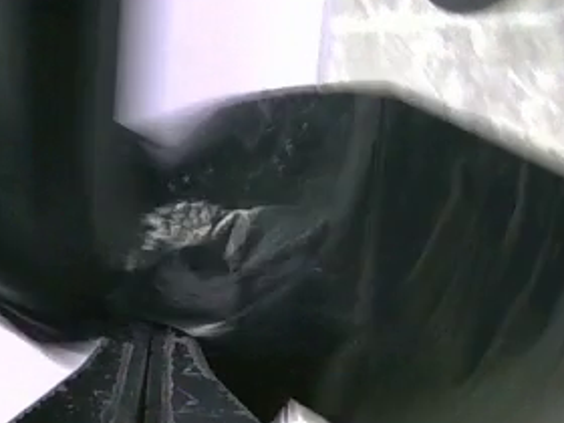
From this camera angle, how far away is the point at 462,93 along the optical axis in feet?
1.769

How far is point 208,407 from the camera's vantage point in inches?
3.73

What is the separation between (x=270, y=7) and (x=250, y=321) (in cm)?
61.6

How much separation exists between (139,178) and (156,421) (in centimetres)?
6.1

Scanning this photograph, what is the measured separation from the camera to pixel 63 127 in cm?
13.3

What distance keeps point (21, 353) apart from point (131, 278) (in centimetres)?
45.6

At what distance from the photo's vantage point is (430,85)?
0.567m

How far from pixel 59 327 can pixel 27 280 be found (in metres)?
0.011

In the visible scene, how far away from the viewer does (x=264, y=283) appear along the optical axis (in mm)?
139

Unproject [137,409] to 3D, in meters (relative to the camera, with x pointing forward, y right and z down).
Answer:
(0.094, -0.018, 0.024)

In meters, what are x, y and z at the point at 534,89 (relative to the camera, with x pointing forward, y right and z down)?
(0.490, 0.149, -0.072)

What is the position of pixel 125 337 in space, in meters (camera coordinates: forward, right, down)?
(0.123, -0.025, 0.020)

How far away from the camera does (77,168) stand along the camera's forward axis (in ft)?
0.445

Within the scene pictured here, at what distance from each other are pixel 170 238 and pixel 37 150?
28 millimetres

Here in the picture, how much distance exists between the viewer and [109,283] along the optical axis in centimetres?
14.1

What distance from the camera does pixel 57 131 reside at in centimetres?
13.2

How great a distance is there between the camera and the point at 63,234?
136mm

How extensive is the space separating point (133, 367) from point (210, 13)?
1.998 feet
